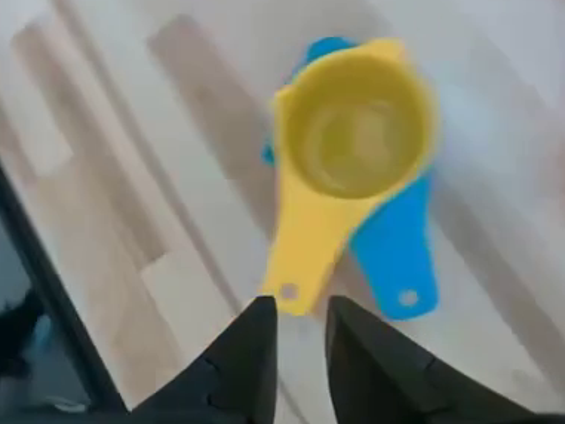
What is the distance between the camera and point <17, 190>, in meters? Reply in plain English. Along the camera's viewing axis, point <17, 190> is 0.347 m out.
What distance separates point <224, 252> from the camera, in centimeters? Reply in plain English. Point <224, 252> lies at roughly 31.1 cm from the camera.
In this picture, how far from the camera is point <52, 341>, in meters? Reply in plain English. Point <52, 341> lies at roughly 0.324 m from the camera.
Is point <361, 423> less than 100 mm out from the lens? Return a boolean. True
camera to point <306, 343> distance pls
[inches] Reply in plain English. Relative to the camera, point <306, 343> sits at a depth of 11.5 in.
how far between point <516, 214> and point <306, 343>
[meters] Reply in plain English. The segment joining point <516, 214> and point <306, 343> has a length of 0.143 m.
